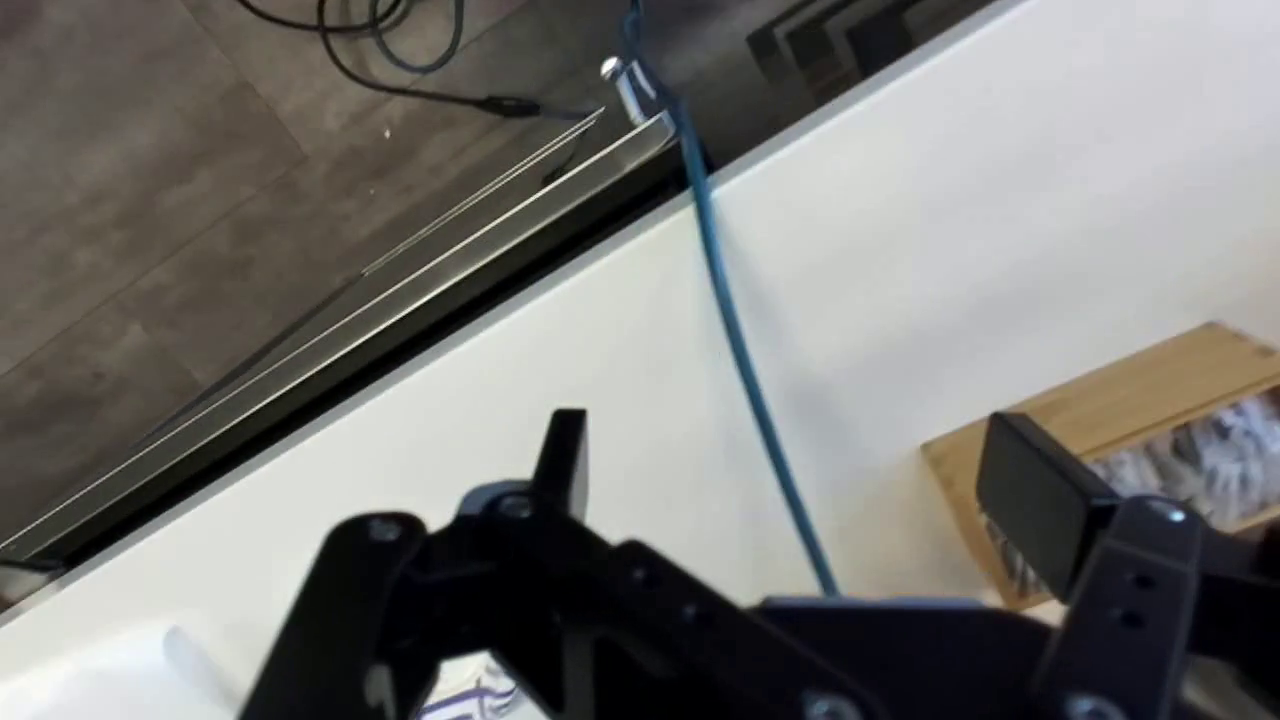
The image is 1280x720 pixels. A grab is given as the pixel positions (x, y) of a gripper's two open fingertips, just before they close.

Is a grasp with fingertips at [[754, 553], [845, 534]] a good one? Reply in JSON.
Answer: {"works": false, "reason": "off_balance"}

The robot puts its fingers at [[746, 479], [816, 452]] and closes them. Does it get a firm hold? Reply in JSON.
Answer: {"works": true}

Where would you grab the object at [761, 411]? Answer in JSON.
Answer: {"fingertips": [[720, 379], [773, 363]]}

